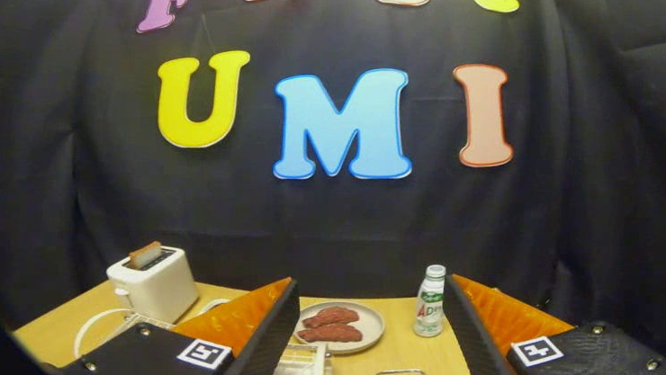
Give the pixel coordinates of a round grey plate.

(372, 325)

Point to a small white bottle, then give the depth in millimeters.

(431, 303), 504 mm

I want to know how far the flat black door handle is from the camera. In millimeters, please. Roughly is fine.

Not in frame.

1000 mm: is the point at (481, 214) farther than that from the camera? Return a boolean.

False

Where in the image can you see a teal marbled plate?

Not in view.

